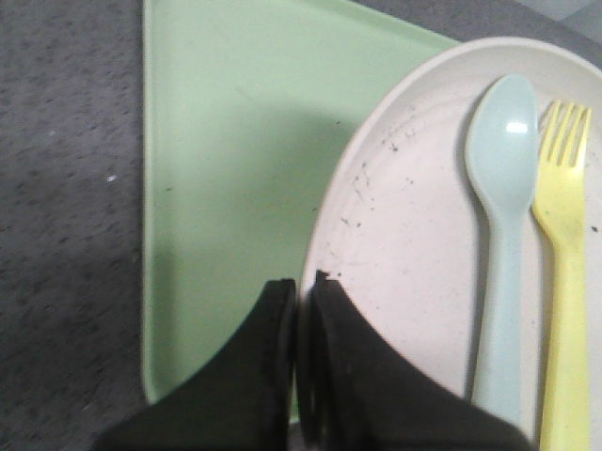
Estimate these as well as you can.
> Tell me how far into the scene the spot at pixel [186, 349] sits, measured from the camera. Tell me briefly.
The range from the camera to the spot at pixel [186, 349] is 22.0 cm.
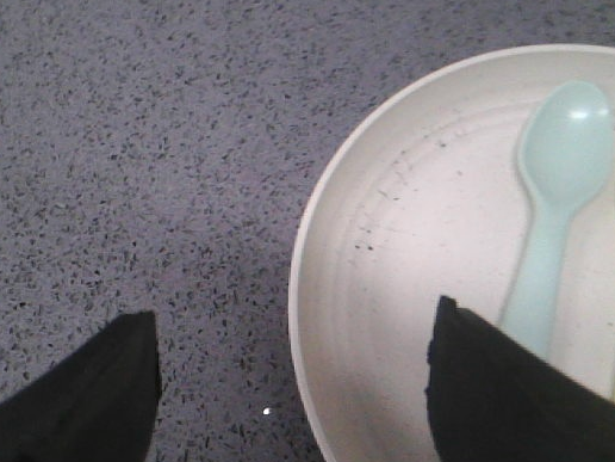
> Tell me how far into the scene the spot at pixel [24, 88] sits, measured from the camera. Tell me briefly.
The range from the camera to the spot at pixel [24, 88] is 26.1 cm.
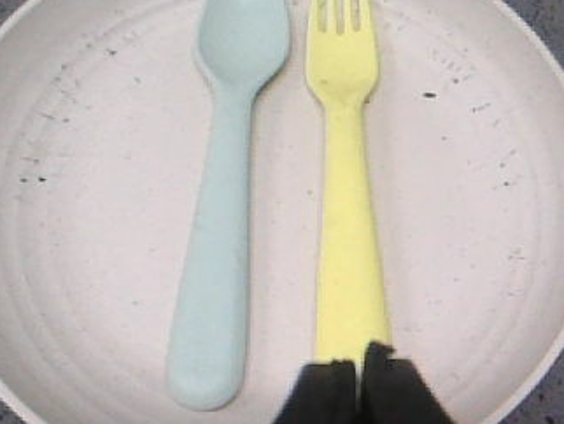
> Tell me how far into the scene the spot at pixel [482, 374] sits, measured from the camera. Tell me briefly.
The range from the camera to the spot at pixel [482, 374] is 24.4 cm.
